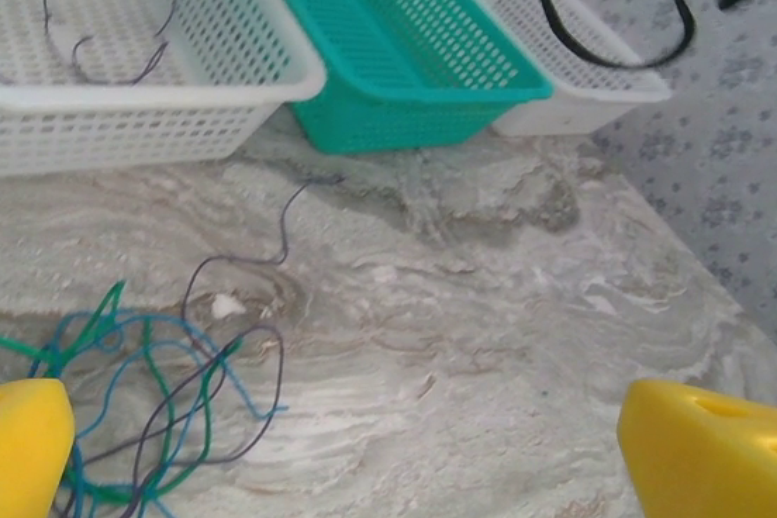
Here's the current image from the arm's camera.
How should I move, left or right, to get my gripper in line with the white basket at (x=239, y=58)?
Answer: Left.
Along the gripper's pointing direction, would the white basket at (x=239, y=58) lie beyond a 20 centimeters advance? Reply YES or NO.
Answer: YES.
